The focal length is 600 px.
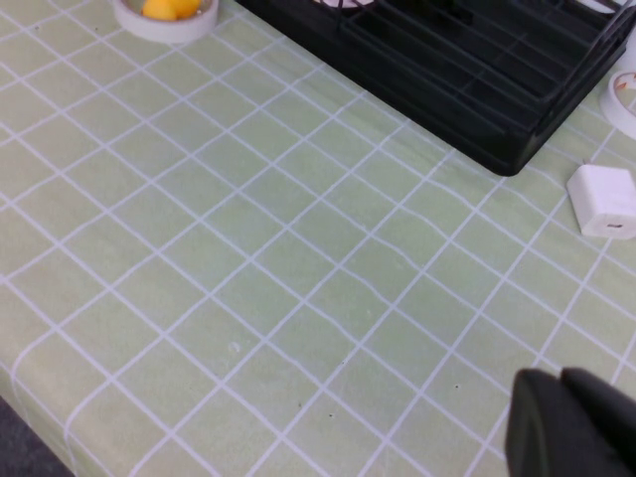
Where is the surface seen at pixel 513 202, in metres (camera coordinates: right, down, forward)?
(0.161, -0.040, 0.494)

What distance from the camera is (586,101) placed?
23.35 inches

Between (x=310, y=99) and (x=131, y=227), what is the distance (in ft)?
0.651

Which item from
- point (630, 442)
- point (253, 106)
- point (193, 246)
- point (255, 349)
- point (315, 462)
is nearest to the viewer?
point (630, 442)

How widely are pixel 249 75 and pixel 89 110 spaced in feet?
0.450

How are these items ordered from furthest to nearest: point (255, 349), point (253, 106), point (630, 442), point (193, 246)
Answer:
point (253, 106), point (193, 246), point (255, 349), point (630, 442)

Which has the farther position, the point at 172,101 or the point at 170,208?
the point at 172,101

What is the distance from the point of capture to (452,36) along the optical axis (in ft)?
1.955

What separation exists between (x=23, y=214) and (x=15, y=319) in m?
0.079

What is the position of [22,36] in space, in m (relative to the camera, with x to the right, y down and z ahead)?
(-0.242, -0.178, 0.501)

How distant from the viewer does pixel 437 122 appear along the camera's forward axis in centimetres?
51.8

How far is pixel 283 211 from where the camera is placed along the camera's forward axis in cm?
44.5

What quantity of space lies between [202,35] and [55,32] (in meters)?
0.122

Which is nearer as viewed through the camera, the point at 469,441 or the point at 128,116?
the point at 469,441

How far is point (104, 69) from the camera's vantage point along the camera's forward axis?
1.628 feet

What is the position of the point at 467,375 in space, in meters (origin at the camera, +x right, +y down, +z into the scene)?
(0.099, 0.081, 0.394)

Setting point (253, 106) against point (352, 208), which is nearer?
point (352, 208)

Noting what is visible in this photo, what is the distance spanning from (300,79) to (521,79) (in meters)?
0.212

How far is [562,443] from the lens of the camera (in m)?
0.089

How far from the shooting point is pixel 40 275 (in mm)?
381

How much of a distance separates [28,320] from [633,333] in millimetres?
408

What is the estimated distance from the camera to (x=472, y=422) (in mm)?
376

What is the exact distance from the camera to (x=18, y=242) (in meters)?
0.392
